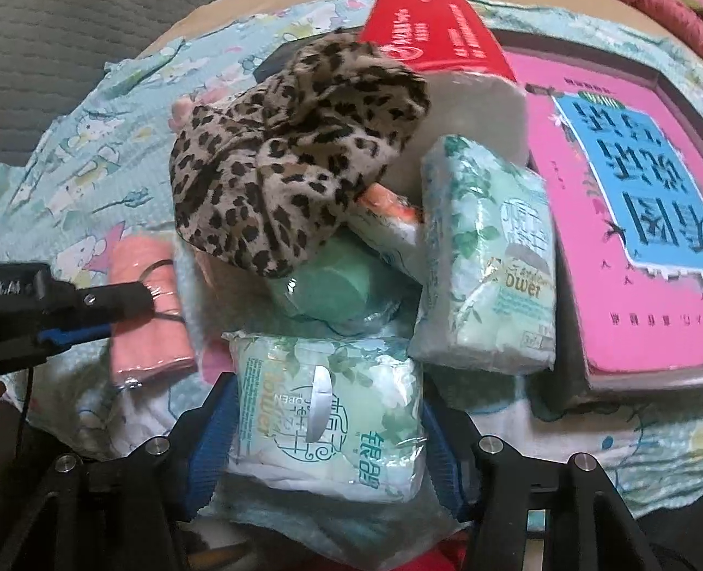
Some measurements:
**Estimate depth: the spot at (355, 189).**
9.1 centimeters.

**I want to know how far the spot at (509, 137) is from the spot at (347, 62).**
7.3 centimeters.

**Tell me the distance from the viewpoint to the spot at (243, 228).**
9.5 centimeters.

